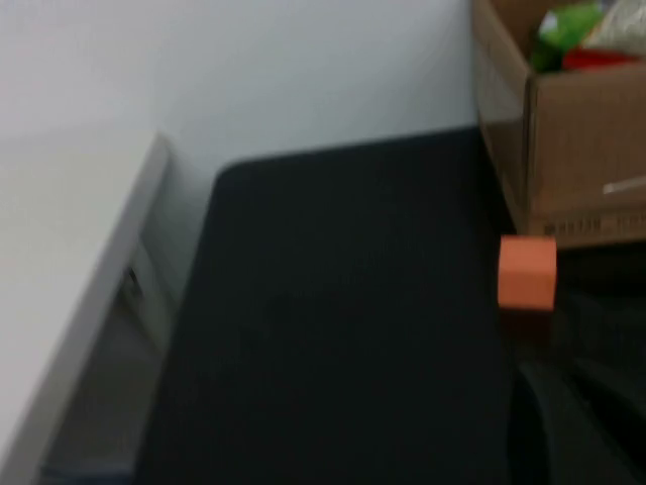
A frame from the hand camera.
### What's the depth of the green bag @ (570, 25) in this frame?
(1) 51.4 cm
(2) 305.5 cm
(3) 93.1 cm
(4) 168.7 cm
1

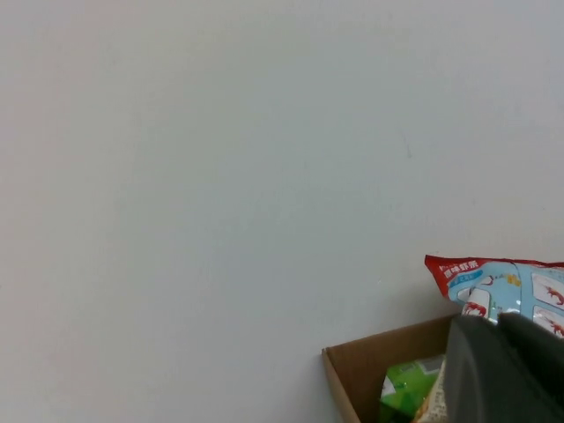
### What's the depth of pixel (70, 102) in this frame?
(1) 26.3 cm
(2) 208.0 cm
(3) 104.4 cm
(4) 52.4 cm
4

